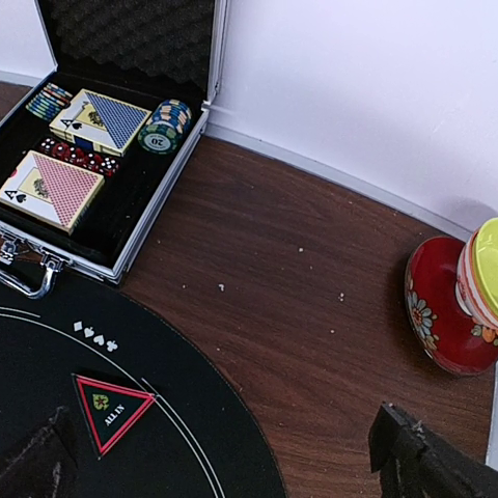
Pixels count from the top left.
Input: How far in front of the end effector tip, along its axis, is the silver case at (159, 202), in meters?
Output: ~0.235 m.
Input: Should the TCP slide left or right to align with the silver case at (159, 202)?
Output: Left.
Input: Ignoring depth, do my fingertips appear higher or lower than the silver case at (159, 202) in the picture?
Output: Lower.
